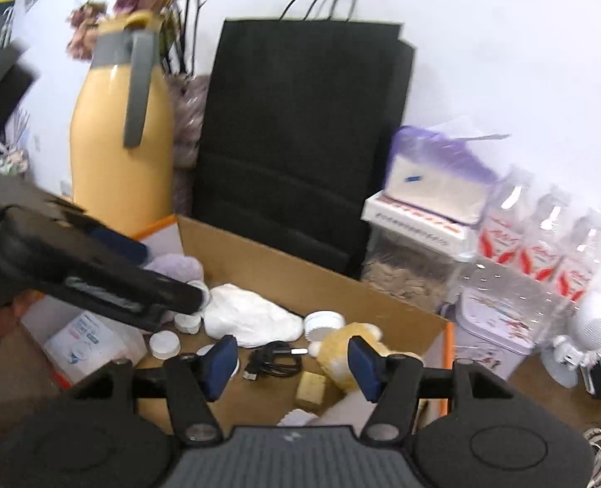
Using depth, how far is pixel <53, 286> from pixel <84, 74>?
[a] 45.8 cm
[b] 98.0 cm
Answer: b
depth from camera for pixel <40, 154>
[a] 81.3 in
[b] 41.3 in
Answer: b
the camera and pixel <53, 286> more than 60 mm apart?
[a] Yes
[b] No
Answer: a
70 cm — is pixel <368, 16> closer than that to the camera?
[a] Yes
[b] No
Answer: a
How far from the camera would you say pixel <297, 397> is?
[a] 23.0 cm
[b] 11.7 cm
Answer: a
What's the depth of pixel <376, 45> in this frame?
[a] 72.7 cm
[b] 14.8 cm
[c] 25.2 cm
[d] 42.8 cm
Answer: c
